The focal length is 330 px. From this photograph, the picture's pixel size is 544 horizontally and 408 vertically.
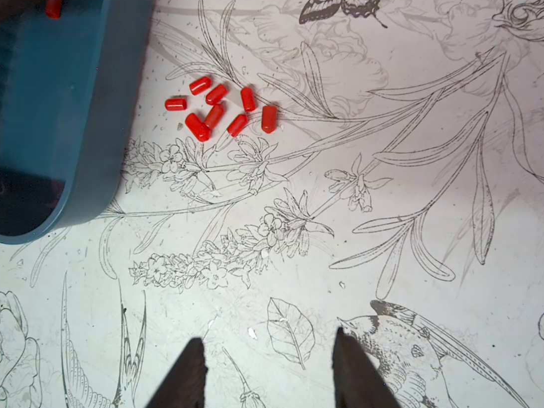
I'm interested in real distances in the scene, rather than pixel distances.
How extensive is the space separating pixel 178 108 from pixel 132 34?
0.217 feet

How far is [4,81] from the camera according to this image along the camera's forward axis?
316mm

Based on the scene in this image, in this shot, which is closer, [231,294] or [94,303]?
[231,294]

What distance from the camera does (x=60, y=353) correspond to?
0.999 feet

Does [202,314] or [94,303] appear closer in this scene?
[202,314]

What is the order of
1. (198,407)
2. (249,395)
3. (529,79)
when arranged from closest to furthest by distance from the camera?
(198,407), (529,79), (249,395)

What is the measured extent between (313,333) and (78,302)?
203 millimetres

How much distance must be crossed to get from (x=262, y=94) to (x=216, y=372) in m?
0.204

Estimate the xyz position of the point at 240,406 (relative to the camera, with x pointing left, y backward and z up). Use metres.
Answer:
(0.024, -0.267, -0.138)

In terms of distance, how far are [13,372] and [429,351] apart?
1.144 feet

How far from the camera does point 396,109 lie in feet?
0.783

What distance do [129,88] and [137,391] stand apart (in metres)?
0.230

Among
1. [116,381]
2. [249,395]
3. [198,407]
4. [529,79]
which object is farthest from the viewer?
[116,381]

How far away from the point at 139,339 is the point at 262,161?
169mm

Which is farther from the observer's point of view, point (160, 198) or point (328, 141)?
point (160, 198)

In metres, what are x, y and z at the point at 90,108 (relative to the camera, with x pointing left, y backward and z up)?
(0.128, -0.231, 0.063)

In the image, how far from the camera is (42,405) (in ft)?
1.012

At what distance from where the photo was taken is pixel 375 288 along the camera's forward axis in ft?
0.799

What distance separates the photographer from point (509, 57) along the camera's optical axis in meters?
0.221

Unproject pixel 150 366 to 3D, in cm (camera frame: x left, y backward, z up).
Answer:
(9.8, -28.4, -12.0)

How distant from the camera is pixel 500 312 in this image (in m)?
0.226

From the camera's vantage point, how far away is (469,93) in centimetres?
22.8

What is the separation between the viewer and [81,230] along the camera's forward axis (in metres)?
0.300
